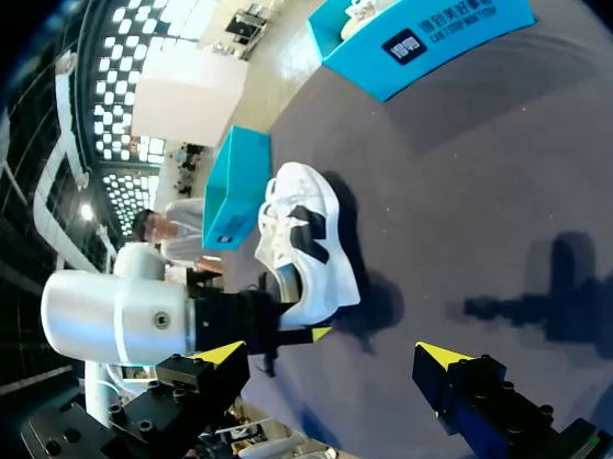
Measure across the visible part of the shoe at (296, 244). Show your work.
True size ≈ 13.8 cm
Opposite edges: (256, 253), (338, 235)
Size in the image = √((338 − 256)² + (253 − 235)²) = 84 px
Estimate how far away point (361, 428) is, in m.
0.352
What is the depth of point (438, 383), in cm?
8.1
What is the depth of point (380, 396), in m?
0.330
